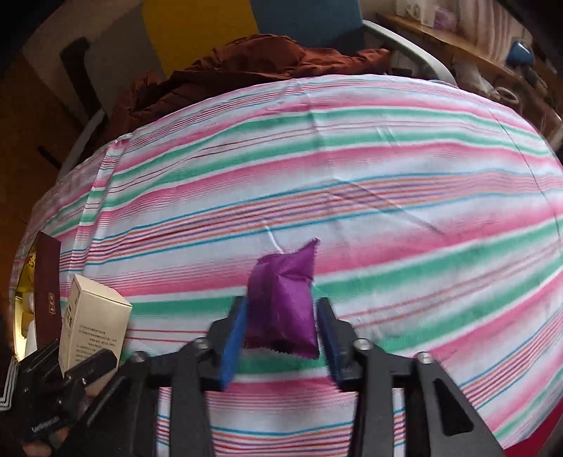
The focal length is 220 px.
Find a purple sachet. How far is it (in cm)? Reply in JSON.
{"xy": [283, 306], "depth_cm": 9.9}
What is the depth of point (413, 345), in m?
0.114
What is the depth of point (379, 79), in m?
0.217
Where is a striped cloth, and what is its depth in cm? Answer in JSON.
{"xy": [352, 168], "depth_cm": 17.1}
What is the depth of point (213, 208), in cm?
18.1
